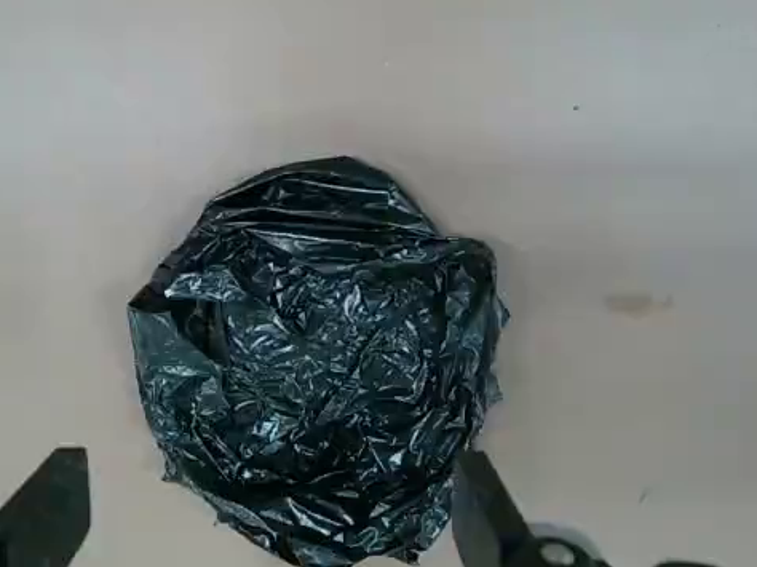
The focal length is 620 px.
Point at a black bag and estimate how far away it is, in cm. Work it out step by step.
Position in the image: (317, 334)
Endpoints: (216, 511), (429, 222)
Size in the image = sqrt((429 - 216)^2 + (511 - 222)^2) = 359 px
Physical size ≈ 32.9 cm
Depth = focal length * physical size / size in the image = 620 * 32.9 / 359 = 56.8 cm
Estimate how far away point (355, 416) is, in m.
0.60
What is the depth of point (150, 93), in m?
0.54
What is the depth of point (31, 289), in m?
0.58
